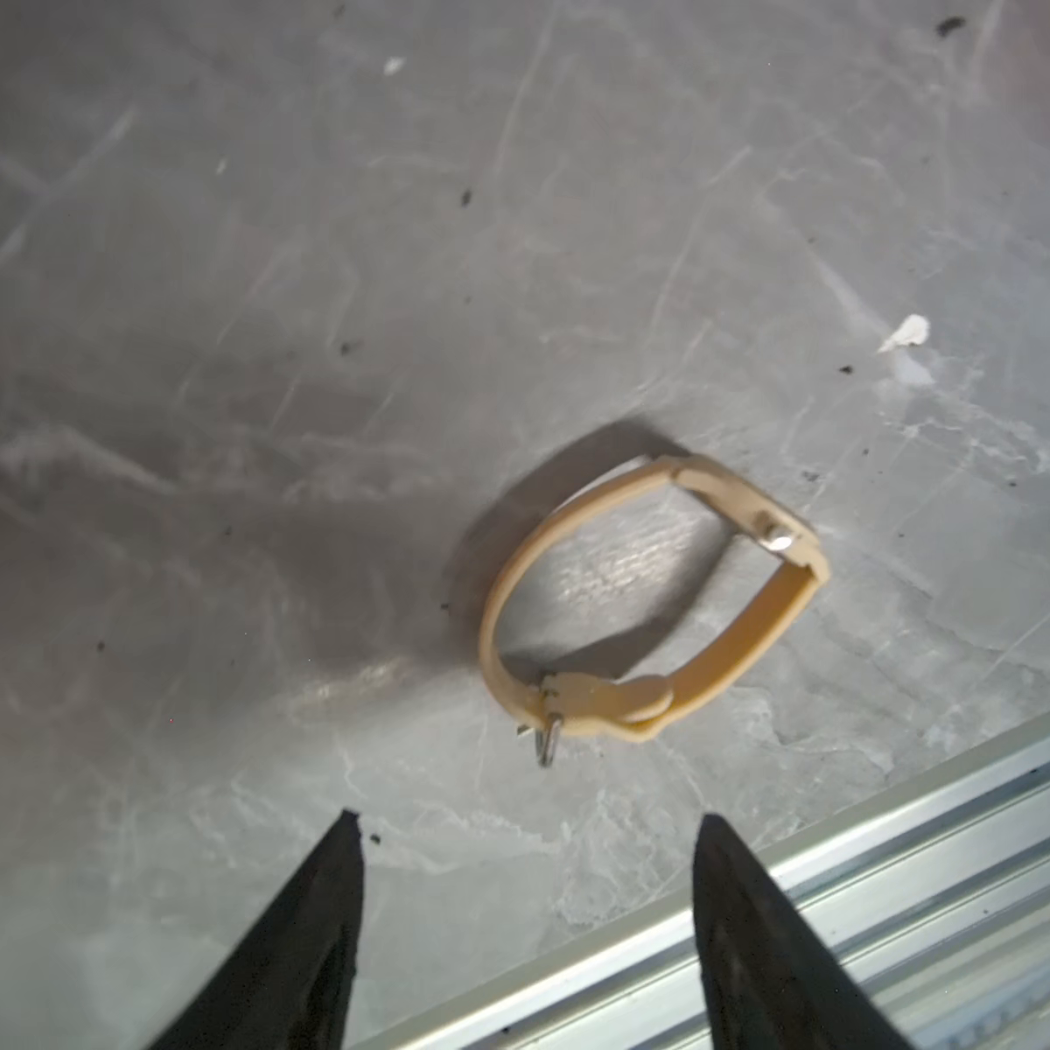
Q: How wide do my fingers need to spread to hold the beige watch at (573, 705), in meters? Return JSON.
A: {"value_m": 0.052}
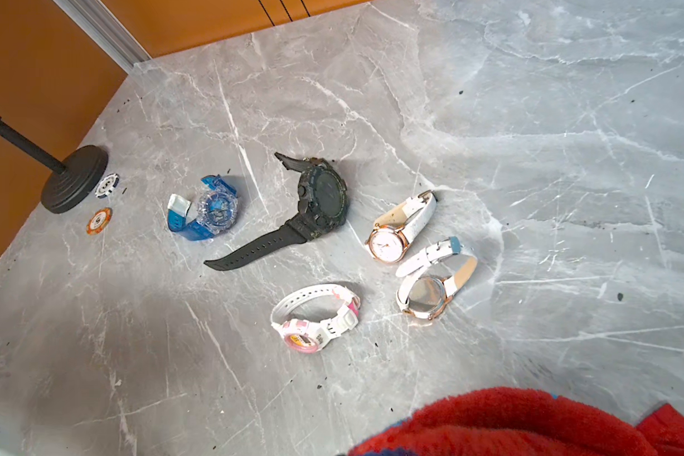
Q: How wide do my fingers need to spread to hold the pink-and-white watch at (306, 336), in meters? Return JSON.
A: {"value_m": 0.060}
